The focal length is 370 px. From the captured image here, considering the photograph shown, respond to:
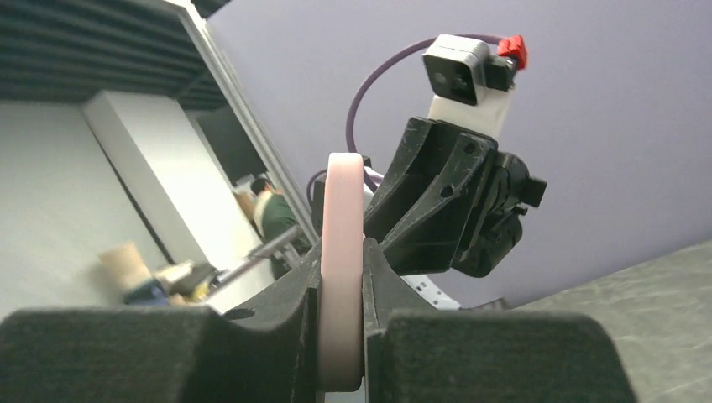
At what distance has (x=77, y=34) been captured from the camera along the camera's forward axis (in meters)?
2.432

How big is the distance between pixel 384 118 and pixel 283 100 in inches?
9.19

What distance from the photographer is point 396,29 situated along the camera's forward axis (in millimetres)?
718

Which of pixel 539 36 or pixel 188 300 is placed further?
pixel 188 300

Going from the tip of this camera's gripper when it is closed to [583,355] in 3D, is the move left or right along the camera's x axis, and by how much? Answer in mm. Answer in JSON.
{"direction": "right", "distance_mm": 25}

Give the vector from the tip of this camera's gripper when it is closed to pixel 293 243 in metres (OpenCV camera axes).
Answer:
(-0.181, 0.098, 0.833)

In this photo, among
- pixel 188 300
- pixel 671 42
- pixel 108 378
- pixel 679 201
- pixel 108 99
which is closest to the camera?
pixel 108 378

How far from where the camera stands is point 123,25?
2575mm

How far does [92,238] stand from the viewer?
2.709m

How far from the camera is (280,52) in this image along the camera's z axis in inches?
30.97

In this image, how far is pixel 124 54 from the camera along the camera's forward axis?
9.288 feet

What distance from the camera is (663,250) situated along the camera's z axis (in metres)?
0.685

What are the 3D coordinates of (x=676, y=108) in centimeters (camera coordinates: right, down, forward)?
(55.2, -16.0, 63.3)

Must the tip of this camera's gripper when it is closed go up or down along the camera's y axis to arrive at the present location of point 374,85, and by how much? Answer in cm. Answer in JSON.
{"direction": "up", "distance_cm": 25.6}

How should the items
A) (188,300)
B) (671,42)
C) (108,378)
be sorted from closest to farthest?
1. (108,378)
2. (671,42)
3. (188,300)

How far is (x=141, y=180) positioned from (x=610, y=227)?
3378 millimetres

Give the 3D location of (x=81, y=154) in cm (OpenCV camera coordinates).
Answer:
(-228.3, -37.1, 292.0)

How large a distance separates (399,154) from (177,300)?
296.9 cm

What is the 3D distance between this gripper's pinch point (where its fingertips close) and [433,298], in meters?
0.392

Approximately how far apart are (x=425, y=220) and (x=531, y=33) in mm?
597

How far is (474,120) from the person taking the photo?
0.859ft

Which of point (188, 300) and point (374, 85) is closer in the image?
point (374, 85)

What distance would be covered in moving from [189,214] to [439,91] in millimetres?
3270

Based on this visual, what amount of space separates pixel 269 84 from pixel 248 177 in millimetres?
271

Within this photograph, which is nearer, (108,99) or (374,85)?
(374,85)

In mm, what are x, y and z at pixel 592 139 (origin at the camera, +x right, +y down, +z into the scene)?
(431, -112, 677)

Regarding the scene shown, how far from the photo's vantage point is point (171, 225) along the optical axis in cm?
311.3
